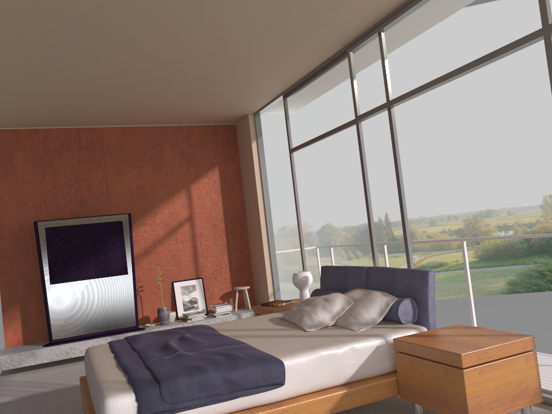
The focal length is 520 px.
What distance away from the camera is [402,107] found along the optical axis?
23627 millimetres

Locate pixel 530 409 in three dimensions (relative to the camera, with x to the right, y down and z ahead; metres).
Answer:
(1.49, 1.19, 3.03)

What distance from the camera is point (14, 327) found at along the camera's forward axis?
676 cm

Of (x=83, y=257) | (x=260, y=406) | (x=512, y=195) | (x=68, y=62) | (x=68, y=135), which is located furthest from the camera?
(x=512, y=195)

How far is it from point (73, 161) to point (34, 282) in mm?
1725

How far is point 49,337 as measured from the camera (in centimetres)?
650

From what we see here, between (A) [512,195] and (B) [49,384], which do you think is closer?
(B) [49,384]

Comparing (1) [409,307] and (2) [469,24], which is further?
(2) [469,24]

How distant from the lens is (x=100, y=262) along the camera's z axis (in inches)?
269

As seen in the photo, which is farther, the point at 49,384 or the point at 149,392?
the point at 49,384

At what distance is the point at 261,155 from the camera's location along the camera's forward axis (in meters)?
7.69

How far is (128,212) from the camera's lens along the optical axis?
24.5 feet

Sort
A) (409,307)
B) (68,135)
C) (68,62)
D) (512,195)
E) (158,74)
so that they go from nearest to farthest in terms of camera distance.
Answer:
(409,307), (68,62), (158,74), (68,135), (512,195)

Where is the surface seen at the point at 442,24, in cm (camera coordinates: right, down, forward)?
(743, -816, 2319)

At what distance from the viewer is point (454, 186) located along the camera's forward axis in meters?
22.9

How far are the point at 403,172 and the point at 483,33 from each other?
690 centimetres

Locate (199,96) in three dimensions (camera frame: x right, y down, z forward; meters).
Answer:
(-0.96, -1.38, 6.48)

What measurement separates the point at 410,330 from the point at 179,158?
511 cm

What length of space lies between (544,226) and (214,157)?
18.6 metres

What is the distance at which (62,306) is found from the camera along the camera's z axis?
6582mm

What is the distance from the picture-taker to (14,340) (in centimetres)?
674

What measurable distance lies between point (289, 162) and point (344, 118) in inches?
131

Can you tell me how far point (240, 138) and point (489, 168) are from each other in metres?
17.5
